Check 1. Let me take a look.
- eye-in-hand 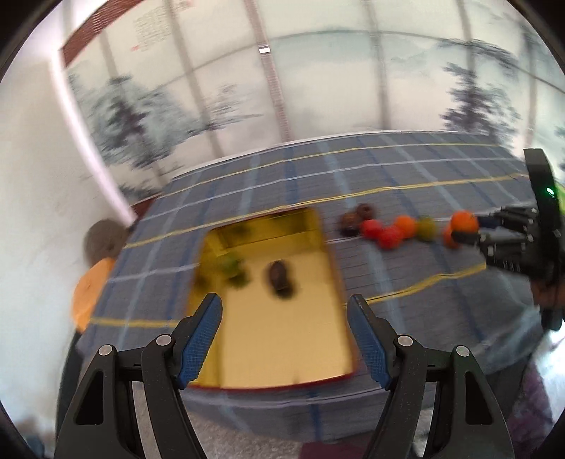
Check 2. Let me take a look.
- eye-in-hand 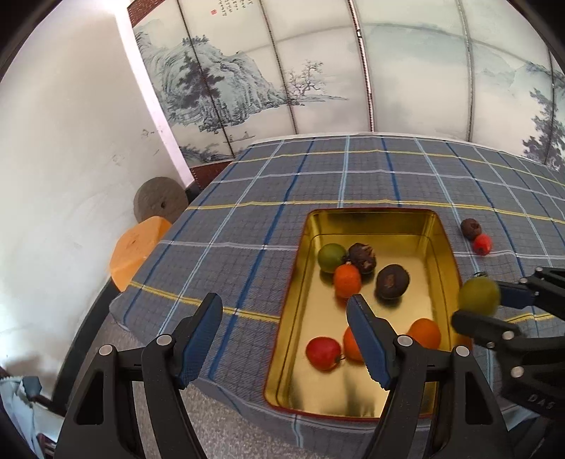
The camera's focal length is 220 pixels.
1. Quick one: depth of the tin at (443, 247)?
Somewhere near 0.203 meters.
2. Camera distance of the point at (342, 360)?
Estimated at 0.185 meters.
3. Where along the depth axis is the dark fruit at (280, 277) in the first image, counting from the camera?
Its depth is about 0.264 meters.
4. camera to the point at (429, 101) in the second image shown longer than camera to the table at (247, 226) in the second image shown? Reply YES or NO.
YES
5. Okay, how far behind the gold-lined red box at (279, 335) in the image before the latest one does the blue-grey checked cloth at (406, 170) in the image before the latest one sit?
The blue-grey checked cloth at (406, 170) in the image before the latest one sits 0.184 meters further back.
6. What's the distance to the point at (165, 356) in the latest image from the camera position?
Maybe 0.062 meters.
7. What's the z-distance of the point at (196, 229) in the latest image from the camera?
Approximately 0.401 meters.
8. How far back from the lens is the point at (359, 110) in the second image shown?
Depth: 0.819 meters.
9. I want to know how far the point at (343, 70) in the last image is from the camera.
I'd estimate 0.714 meters.
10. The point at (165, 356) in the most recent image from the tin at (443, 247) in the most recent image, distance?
roughly 0.271 meters
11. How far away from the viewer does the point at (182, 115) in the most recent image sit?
It's roughly 1.258 meters from the lens.
